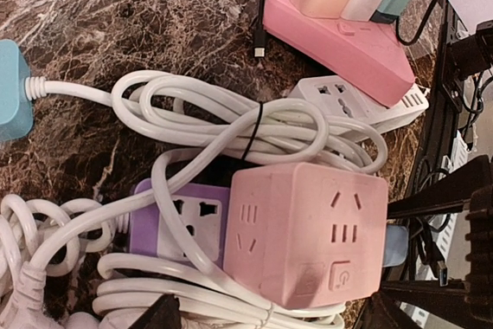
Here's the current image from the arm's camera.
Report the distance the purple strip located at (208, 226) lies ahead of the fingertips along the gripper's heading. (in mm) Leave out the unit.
61
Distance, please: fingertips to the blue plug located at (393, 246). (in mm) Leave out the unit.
94
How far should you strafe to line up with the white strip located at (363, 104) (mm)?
right 70
